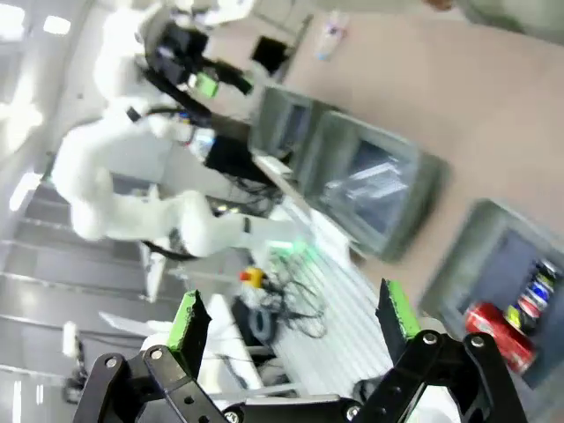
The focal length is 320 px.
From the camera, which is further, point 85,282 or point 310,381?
point 85,282

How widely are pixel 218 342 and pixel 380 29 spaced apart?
1.222 metres

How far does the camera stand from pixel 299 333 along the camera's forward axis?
101.5 cm

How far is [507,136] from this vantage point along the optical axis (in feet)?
1.445

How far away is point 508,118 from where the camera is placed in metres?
0.438

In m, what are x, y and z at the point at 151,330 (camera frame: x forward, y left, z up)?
(1.033, 0.467, -0.401)

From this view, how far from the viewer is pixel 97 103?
487.5cm

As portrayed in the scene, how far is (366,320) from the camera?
803mm

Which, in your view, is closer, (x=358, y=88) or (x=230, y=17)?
(x=358, y=88)

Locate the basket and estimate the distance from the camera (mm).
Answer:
(480,229), 430 mm

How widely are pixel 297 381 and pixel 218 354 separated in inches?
14.85

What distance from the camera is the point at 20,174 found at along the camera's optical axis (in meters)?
3.331

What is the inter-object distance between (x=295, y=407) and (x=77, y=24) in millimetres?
5946

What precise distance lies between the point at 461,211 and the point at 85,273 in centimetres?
403.3

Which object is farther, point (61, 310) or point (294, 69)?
point (61, 310)

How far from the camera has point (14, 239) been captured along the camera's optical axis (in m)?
2.998

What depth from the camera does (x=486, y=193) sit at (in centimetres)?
46.7

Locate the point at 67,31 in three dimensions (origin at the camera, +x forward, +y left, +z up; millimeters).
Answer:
(3472, 3248, 2813)
